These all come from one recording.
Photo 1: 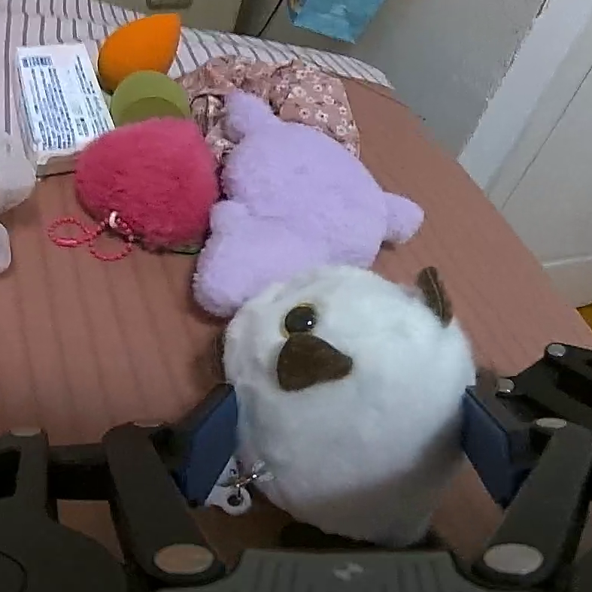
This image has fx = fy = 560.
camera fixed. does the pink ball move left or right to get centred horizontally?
right
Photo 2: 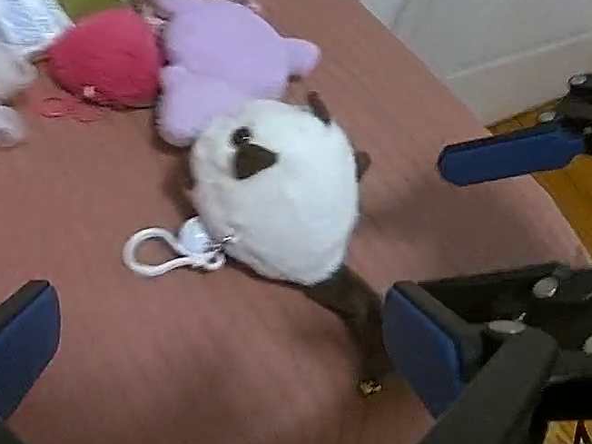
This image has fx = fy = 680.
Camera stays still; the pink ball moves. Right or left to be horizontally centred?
right
